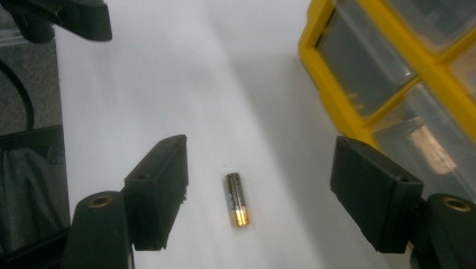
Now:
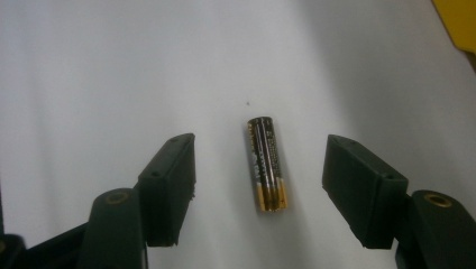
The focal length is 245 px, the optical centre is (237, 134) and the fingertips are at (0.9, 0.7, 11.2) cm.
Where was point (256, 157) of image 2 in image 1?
[231, 196]
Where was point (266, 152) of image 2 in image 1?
[236, 192]
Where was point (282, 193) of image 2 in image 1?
[247, 215]
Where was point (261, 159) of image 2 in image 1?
[234, 196]
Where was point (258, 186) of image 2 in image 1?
[232, 212]
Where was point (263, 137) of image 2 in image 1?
[234, 184]
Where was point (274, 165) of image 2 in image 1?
[241, 199]
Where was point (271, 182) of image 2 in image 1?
[239, 209]
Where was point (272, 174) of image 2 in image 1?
[240, 204]
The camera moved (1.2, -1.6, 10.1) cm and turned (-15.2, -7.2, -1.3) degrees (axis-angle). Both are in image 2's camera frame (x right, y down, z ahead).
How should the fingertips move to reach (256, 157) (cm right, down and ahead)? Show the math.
Match in image 1: (231, 196)
Lens distortion: small
With the camera's turn undone = (231, 196) rotated by (15.2, 7.2, 1.3) degrees = (261, 130)
Parallax in y = 130 − 157 = -27 px
Pixels from centre = 130 − 134 = -4 px
Depth = (focal length × move down − pixels from centre × move ahead) ÷ parallax = (245 × (-1.6) − (-4) × 10.1) ÷ (-27) = (-392 − (-40.4)) ÷ (-27) = -351.6 ÷ (-27) = 13.0 cm
Right of the camera = (x − centre x) × depth ÷ focal length = (256 − 237) × 13.0 ÷ 245 = 1.0 cm
Down from the camera = (y − centre y) × depth ÷ focal length = (157 − 134) × 13.0 ÷ 245 = 1.2 cm
From the fingertips = (right, down, depth) − fingertips = (1.0, 1.2, 13.0) − (0.9, 0.7, 11.2) = (0.1, 0.5, 1.8) cm
Between the fingers? no
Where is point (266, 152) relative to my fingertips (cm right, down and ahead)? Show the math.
Match in image 1: (236, 192)
Lens distortion: small
With the camera's turn undone = (236, 192) rotated by (15.2, 7.2, 1.3) degrees = (266, 126)
Parallax in y = 126 − 152 = -26 px
Pixels from centre = 126 − 134 = -8 px
Depth = (focal length × move down − pixels from centre × move ahead) ÷ parallax = (245 × (-1.6) − (-8) × 10.1) ÷ (-26) = (-392 − (-80.8)) ÷ (-26) = -311.2 ÷ (-26) = 12.0 cm
Right of the camera = (x − centre x) × depth ÷ focal length = (266 − 237) × 12.0 ÷ 245 = 1.4 cm
Down from the camera = (y − centre y) × depth ÷ focal length = (152 − 134) × 12.0 ÷ 245 = 0.9 cm
From the fingertips = (right, down, depth) − fingertips = (1.4, 0.9, 12.0) − (0.9, 0.7, 11.2) = (0.5, 0.2, 0.8) cm
Between the fingers? maybe
